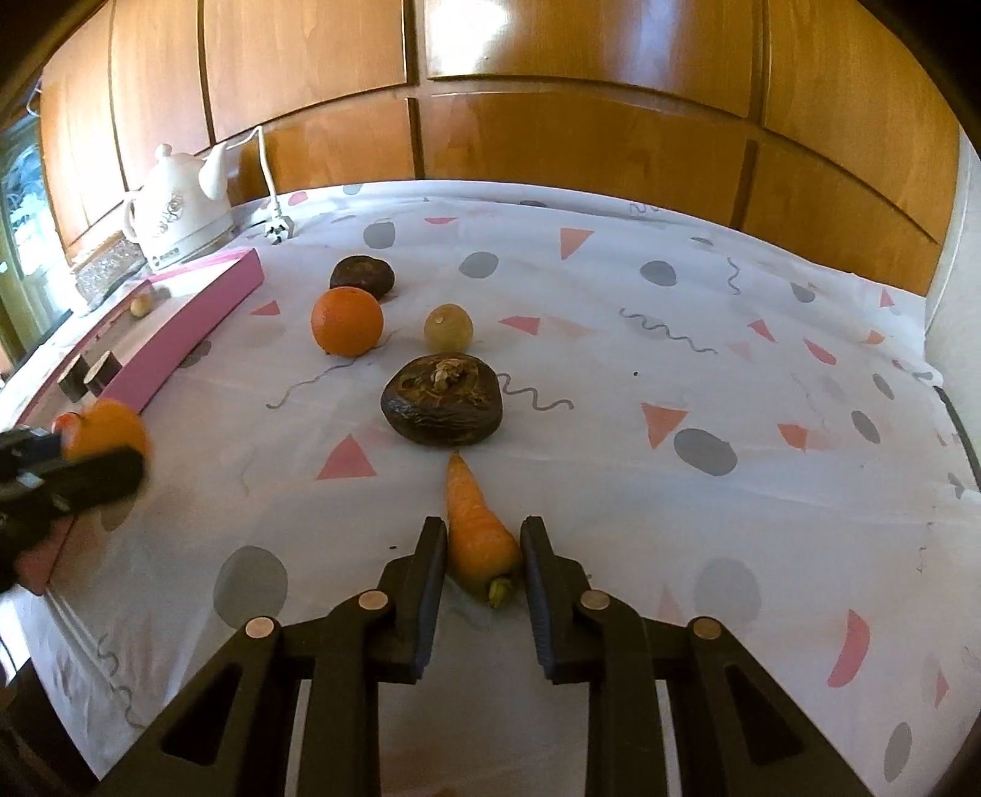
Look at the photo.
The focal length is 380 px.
Input: With the gripper opened to 2 cm, will the larger dark fruit seen at x=444, y=400 fit between the fingers?
(A) Yes
(B) No
Output: (B) No
Input: which one is more distant the larger dark fruit seen at x=444, y=400 or the small round fruit seen at x=345, y=319
(A) the larger dark fruit
(B) the small round fruit
Output: (B) the small round fruit
Input: Work out how far the carrot seen at x=485, y=555 is from the camera's viewpoint.
(A) 4.7 cm
(B) 15.1 cm
(C) 10.2 cm
(D) 6.9 cm
Output: (C) 10.2 cm
